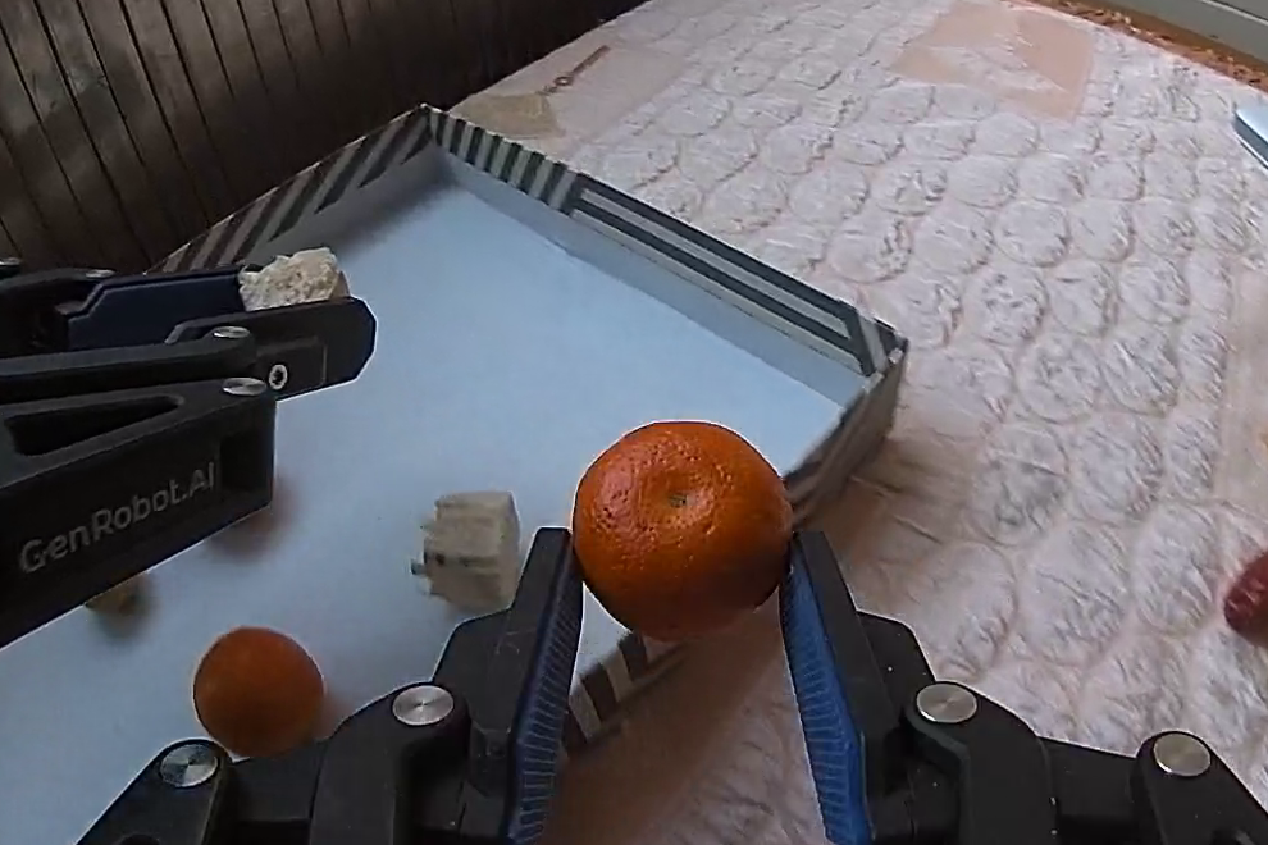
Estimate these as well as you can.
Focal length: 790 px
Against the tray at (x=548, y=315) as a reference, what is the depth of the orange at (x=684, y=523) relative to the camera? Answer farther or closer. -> closer
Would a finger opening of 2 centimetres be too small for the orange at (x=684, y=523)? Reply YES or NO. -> YES
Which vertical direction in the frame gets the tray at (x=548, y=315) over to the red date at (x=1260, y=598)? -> down
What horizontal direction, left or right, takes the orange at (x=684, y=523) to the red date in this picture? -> right
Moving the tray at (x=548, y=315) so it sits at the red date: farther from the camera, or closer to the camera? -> closer
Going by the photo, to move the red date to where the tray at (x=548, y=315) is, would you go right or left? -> left
